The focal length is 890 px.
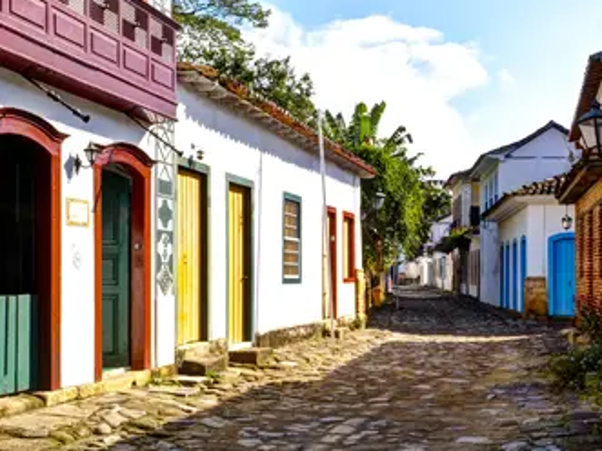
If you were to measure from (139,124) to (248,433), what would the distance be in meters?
3.97

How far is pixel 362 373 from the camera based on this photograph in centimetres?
1219

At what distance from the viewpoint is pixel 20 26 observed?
7671mm

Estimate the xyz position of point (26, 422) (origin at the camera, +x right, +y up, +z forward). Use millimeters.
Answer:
(-2248, -1618, 7225)

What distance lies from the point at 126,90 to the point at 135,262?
1.93m

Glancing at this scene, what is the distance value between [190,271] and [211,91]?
235cm

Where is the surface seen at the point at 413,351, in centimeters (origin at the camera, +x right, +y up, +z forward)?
(194, -219, 1526)

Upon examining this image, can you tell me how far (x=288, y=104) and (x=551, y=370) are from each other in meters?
18.0

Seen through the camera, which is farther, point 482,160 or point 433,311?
point 482,160

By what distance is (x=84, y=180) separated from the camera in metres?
8.85

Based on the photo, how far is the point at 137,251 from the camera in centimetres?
997

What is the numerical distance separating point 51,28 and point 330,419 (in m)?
4.44

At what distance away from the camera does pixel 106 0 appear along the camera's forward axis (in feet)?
29.7

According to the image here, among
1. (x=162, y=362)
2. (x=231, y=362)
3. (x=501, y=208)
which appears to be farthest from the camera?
(x=501, y=208)

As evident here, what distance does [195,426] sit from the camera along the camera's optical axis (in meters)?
7.90

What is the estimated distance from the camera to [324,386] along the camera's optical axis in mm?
10852

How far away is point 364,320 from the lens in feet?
68.6

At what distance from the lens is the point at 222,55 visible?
2611cm

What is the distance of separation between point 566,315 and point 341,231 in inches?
294

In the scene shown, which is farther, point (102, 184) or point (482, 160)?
point (482, 160)

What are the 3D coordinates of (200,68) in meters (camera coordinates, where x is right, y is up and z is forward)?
(-1.25, 1.96, 11.25)

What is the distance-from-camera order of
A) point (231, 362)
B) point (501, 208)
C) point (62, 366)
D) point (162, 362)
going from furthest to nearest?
point (501, 208) > point (231, 362) > point (162, 362) > point (62, 366)

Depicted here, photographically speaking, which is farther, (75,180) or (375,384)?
(375,384)
